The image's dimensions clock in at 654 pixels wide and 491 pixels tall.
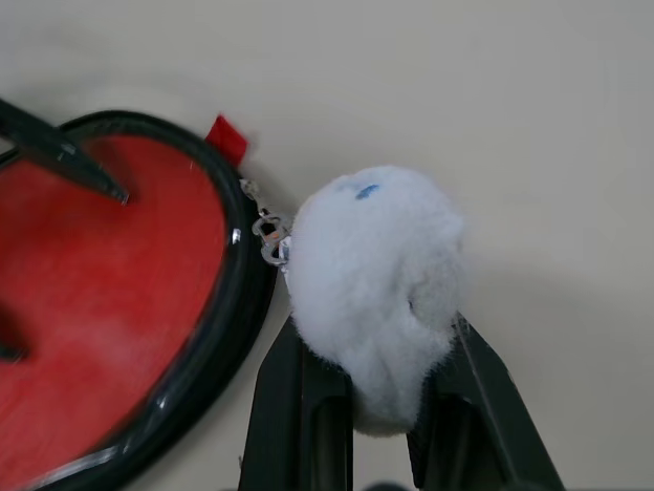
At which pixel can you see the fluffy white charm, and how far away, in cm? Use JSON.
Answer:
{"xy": [373, 286], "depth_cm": 6.1}

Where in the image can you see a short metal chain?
(268, 225)

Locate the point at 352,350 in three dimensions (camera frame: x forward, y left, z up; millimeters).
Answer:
(63, -4, -16)

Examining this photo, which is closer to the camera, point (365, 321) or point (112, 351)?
point (365, 321)

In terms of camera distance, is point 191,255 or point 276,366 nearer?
point 276,366

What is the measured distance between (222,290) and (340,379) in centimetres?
11.7

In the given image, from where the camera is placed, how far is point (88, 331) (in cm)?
17.3

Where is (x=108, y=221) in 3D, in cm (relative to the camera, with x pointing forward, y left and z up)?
(19.4, 10.3, 1.1)

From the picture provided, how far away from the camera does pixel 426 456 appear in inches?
2.70

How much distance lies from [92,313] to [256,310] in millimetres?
71

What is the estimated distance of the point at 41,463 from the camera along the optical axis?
15.0 cm

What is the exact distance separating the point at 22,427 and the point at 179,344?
6.6cm

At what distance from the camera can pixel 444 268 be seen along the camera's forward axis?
6.4 centimetres

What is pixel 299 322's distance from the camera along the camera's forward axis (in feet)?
0.224

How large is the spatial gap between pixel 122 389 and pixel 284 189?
0.118 m

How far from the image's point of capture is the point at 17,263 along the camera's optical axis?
0.189 metres

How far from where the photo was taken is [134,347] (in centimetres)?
16.9

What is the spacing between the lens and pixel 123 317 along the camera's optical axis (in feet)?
0.573
